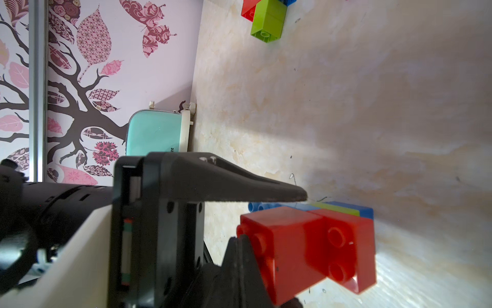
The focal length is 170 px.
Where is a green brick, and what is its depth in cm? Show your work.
Pixel: (270, 11)
Edges: (254, 17), (283, 23)
Size in pixels = sqrt((283 - 254)^2 + (23 - 17)^2) = 30 px
Real size: about 4.1 cm
Depth = focal length * real size / size in pixels = 170 * 4.1 / 30 = 23.2 cm
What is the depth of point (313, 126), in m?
0.183
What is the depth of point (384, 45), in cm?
13.3
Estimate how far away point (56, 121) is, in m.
0.566
